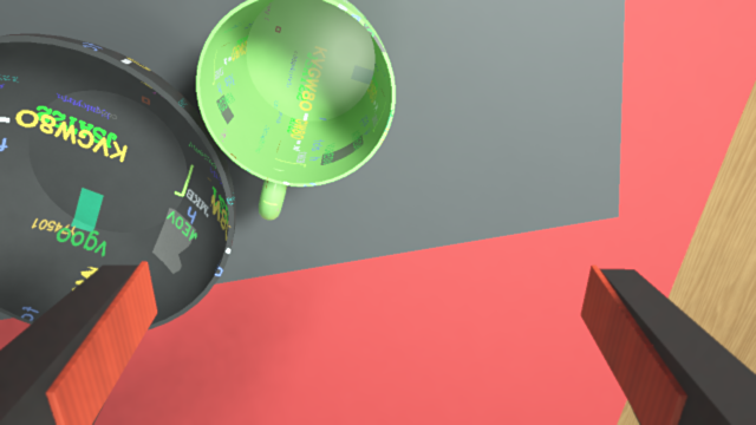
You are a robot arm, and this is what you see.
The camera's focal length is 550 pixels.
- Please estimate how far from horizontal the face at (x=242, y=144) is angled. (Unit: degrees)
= 87
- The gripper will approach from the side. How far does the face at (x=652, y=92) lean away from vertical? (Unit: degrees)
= 90
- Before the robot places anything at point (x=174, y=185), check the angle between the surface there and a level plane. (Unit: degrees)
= 0
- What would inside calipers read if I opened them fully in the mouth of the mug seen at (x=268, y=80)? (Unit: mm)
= 72
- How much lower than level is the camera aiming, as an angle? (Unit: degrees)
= 63
